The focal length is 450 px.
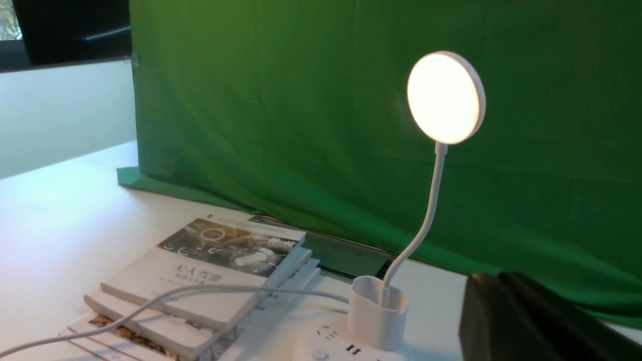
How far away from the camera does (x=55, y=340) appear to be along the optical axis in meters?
0.521

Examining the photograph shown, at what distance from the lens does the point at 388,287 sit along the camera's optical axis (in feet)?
1.685

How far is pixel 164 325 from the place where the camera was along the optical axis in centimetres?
52.7

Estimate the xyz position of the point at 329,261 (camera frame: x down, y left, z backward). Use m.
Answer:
(0.117, 0.002, -0.726)

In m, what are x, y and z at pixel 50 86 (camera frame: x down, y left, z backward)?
(-0.294, 0.803, -1.311)

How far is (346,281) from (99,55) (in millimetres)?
698

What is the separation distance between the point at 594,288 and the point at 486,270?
0.474 feet

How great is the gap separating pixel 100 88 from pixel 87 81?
46 millimetres

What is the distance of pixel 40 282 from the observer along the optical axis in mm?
652

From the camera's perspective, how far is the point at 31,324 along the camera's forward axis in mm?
569

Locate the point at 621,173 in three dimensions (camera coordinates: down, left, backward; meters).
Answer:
(-0.019, -0.373, -0.585)

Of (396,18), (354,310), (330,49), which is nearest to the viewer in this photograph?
(354,310)

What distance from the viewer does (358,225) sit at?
0.785 m

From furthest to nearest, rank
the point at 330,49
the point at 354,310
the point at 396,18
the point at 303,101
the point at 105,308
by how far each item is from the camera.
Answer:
the point at 303,101
the point at 330,49
the point at 396,18
the point at 105,308
the point at 354,310

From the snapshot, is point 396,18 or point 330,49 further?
point 330,49

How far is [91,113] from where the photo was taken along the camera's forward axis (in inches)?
56.30

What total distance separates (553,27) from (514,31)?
46mm

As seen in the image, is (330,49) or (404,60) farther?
(330,49)

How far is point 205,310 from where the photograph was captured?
539mm

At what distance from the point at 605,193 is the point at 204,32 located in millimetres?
696

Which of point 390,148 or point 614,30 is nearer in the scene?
point 614,30

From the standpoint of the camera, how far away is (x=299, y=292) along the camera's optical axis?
631mm

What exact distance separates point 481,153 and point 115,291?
0.526 meters
